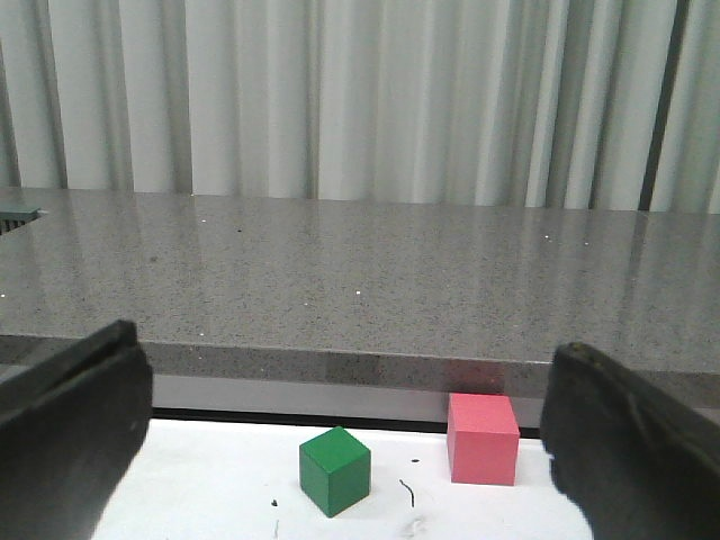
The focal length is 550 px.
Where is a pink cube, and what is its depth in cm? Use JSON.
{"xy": [484, 433], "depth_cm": 51.5}
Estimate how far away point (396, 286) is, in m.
0.75
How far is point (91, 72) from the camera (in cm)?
117.1
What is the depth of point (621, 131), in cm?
111.5
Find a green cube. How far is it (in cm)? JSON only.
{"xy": [333, 458], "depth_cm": 49.4}
